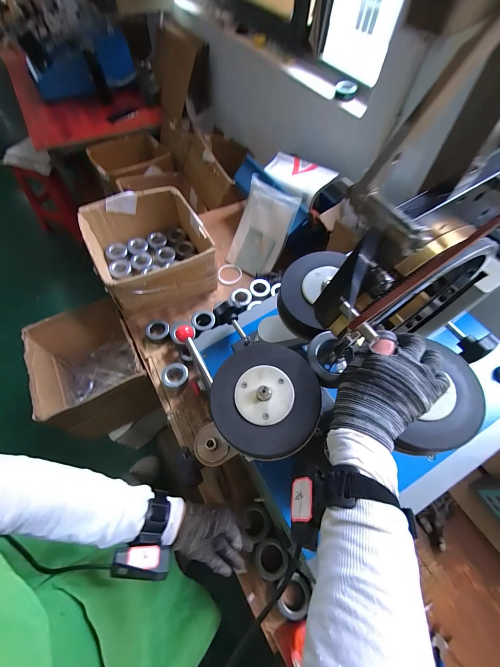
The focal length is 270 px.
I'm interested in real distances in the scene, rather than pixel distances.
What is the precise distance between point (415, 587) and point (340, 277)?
0.786ft

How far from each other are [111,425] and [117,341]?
0.295m

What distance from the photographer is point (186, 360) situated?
0.750m

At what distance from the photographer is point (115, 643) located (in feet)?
1.113

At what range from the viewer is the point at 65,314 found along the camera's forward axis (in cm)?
82.3

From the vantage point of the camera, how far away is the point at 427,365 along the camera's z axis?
10.74 inches

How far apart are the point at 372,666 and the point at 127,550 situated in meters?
0.315

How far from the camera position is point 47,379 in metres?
0.818

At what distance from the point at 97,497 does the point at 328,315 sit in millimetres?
368

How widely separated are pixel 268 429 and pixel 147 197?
2.758 ft

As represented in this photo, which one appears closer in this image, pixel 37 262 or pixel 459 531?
pixel 459 531

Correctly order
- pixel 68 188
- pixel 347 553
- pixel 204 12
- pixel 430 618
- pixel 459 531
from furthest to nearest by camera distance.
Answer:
pixel 68 188
pixel 204 12
pixel 459 531
pixel 430 618
pixel 347 553

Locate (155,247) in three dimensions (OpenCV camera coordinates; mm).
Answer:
(-328, -300, 927)

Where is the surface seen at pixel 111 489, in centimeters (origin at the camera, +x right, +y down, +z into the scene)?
(-18.7, 21.1, 36.2)

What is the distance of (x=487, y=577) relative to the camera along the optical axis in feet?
1.846

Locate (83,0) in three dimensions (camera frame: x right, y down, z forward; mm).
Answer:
(-678, -1354, 1087)

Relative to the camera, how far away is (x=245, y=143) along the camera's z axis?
136.7cm

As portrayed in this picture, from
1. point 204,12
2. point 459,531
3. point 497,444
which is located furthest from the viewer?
point 204,12

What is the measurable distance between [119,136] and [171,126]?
0.265m

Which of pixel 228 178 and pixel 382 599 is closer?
pixel 382 599

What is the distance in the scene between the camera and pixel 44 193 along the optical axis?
1.496 m

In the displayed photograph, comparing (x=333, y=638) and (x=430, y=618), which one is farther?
(x=430, y=618)

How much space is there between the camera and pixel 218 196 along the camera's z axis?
3.752 ft
